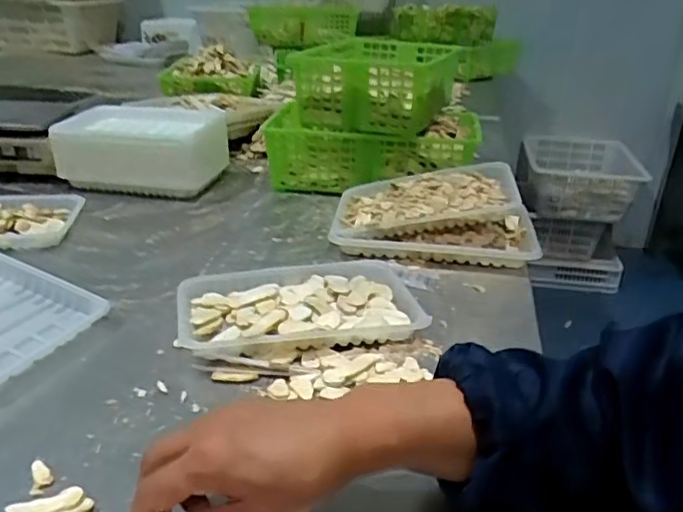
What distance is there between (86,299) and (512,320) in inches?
17.71

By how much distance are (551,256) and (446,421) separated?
2.25 m

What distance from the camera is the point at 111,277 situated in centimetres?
74.1

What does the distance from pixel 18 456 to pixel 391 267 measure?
1.415 ft

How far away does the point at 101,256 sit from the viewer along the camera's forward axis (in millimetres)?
788

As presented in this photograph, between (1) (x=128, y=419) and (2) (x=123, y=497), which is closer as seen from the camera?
(2) (x=123, y=497)

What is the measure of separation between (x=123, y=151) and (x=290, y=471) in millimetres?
720

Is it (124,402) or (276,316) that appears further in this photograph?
(276,316)

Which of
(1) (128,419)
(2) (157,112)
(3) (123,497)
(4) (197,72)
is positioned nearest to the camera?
(3) (123,497)

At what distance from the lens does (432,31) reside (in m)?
2.62

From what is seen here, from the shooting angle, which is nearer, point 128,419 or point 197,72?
point 128,419

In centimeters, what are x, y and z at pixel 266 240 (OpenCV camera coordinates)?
(-10.1, -2.0, 83.8)

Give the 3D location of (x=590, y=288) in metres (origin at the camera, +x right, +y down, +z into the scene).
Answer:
(0.995, 0.131, 2.456)

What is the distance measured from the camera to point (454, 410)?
36.1cm

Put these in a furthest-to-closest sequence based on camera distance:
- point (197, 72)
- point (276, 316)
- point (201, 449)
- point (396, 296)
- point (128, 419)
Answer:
point (197, 72), point (396, 296), point (276, 316), point (128, 419), point (201, 449)

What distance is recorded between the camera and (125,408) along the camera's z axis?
498mm

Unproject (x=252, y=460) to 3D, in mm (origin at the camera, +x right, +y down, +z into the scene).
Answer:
(-50, 116, 345)

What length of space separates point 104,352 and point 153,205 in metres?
0.42

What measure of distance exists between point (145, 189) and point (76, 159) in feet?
0.37

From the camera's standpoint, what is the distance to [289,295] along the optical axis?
2.131ft

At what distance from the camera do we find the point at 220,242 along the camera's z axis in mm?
818

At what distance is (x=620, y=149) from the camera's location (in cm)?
261.0

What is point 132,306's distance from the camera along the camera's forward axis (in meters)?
0.66
